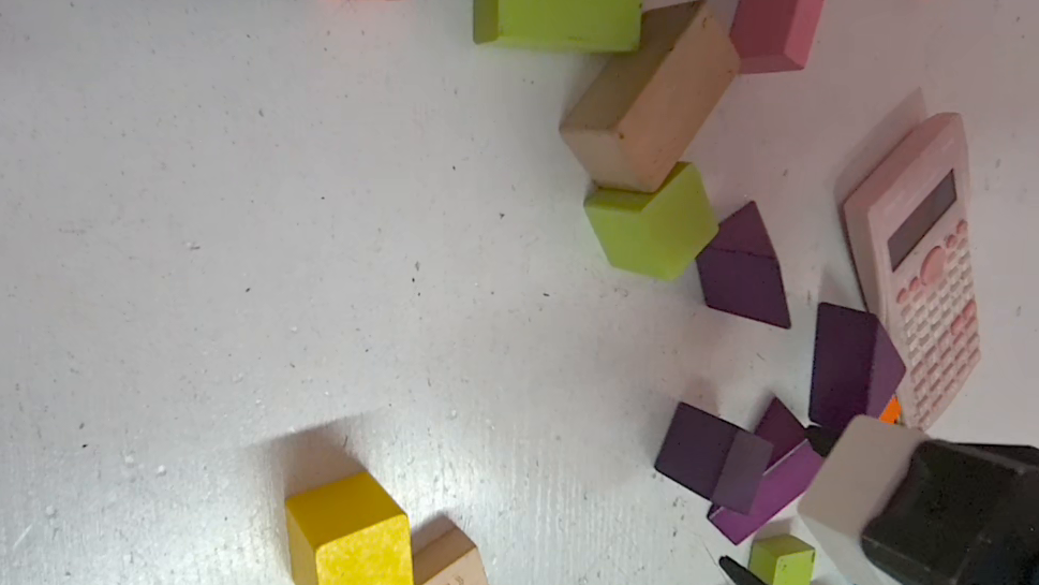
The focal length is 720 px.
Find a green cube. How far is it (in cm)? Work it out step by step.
Pixel: (654, 232)
Edges: (601, 243), (711, 211)
Span in the image = √((711 - 601)² + (243 - 211)²) = 115 px
Physical span ≈ 3.9 cm
Distance = focal length · physical span / span in the image = 720 · 3.9 / 115 = 24.4 cm
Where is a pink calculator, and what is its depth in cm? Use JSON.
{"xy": [905, 209], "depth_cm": 34.1}
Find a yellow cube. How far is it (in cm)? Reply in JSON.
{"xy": [347, 527], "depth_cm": 20.8}
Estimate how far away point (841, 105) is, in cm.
33.2
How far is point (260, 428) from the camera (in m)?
0.217
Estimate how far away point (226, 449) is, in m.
0.213
